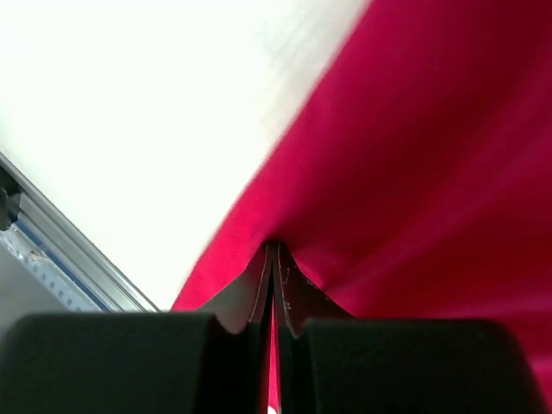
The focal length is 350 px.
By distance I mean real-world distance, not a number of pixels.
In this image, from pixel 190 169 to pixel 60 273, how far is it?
0.20 meters

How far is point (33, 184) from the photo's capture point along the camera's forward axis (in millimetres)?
236

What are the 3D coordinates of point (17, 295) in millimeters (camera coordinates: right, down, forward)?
(-267, 91, 359)

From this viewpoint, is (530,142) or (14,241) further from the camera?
(14,241)

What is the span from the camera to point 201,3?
4.63 inches

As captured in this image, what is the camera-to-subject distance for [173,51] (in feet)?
0.44

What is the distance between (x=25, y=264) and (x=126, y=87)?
245 millimetres

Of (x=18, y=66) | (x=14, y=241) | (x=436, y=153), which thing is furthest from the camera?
(x=14, y=241)

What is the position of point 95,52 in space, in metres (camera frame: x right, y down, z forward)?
(-0.078, -0.066, 0.150)

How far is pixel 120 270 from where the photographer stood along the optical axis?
243mm

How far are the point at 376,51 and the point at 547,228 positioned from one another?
7.4cm

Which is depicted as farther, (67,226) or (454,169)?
(67,226)

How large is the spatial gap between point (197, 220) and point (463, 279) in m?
0.12

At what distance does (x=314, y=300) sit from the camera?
85 millimetres

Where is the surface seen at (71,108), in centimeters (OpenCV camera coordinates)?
(-10.4, -5.0, 17.7)

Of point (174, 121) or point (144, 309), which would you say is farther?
point (144, 309)

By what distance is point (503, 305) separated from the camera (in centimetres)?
12.9

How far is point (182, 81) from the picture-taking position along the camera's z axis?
0.14 meters

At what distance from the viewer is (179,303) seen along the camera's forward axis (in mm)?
230

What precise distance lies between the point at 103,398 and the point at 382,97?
10.0 cm

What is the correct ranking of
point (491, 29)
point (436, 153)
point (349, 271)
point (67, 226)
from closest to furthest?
1. point (491, 29)
2. point (436, 153)
3. point (349, 271)
4. point (67, 226)

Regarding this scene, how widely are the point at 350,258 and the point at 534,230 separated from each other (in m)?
0.06

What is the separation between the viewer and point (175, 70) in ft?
0.45
